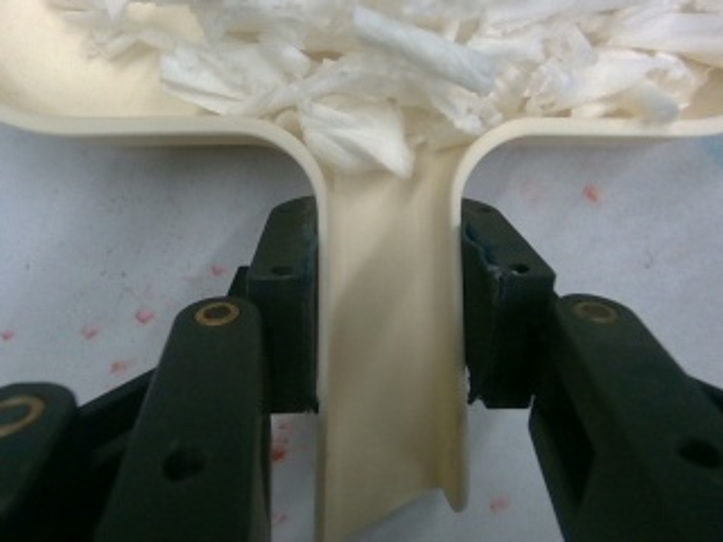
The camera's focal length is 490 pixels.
Tell me the distance from the viewpoint to the spot at pixel (150, 48).
Close to 9.5cm.
Give me the direct distance from the spot at pixel (462, 165) to the spot at pixel (721, 357).
Somewhere around 8.6cm.
Report the depth value at the spot at pixel (721, 357).
I'd estimate 11.8cm.
Is the camera more than 4.4cm away from the spot at pixel (586, 95)?
Yes
Find the distance between the spot at pixel (392, 380) and the camera.
Roughly 9.1cm.
What's the as-the-crow-flies distance from the spot at pixel (392, 380) to the spot at pixel (283, 125)?
I'd say 5.1cm.
How far off is the spot at pixel (283, 125) from whoever took this picture?
Looks like 8.9cm.
